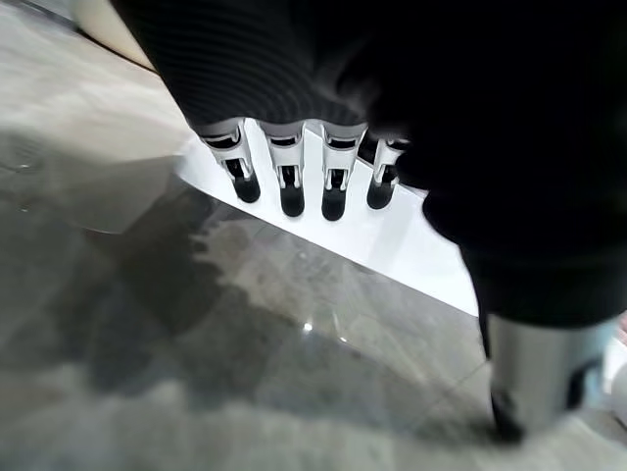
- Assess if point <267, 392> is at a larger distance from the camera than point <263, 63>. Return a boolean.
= true
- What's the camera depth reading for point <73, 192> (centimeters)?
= 11.5
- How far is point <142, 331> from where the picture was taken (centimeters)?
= 9.7
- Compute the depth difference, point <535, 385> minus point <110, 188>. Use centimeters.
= -3.6
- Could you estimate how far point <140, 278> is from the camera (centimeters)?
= 10.8
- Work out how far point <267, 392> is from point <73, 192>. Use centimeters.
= 10.3
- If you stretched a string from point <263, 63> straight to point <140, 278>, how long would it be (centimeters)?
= 8.4
